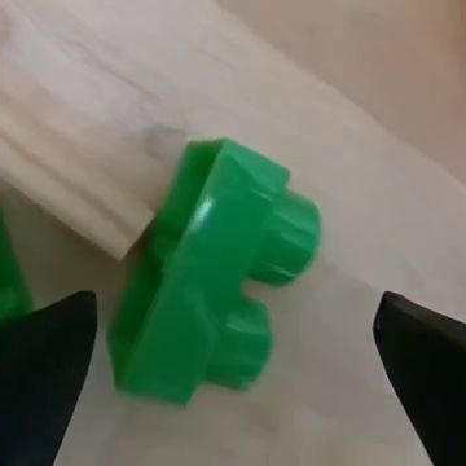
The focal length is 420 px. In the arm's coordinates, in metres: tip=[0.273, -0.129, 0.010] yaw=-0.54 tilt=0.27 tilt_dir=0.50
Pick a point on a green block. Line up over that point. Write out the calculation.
Green block: pixel (237, 228)
Where the gripper would land: (239, 306)
Offset right in the picture ≈ -0.001 m
Offset up in the picture ≈ 0.021 m
Picture right, in the arm's axes = (cos(yaw), sin(yaw)) = (cos(-0.54), sin(-0.54)) = (0.858, -0.514)
Picture up, in the arm's axes = (-sin(yaw), cos(yaw)) = (0.514, 0.858)
Move = offset right × picture right + offset up × picture up = -0.001 × (0.858, -0.514) + 0.021 × (0.514, 0.858) = (0.010, 0.019) m
Target = tip + move = (0.273, -0.129) + (0.010, 0.019) = (0.283, -0.110) m
Length of the move = √(0.010² + 0.019²) = 0.021 m
Lined up before the move (within 0.02 m)? 0.021 ≥ 0.02, so no
